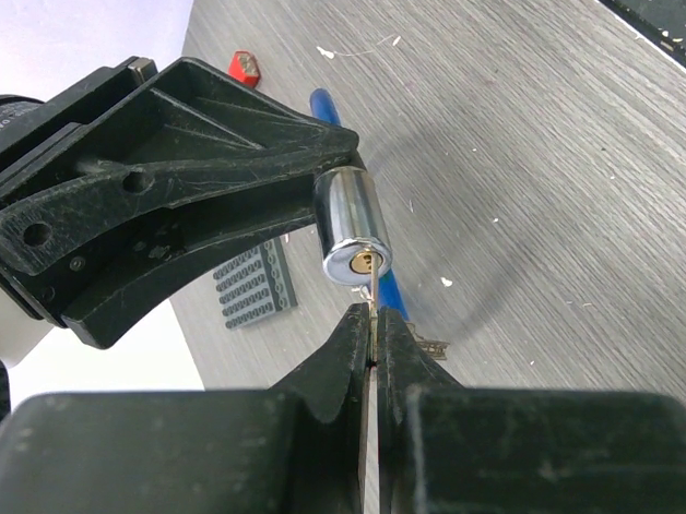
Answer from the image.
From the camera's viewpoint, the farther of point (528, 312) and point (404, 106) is point (404, 106).
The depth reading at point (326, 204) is 172 mm.
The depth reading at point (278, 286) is 514 mm.
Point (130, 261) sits 190 mm from the camera.
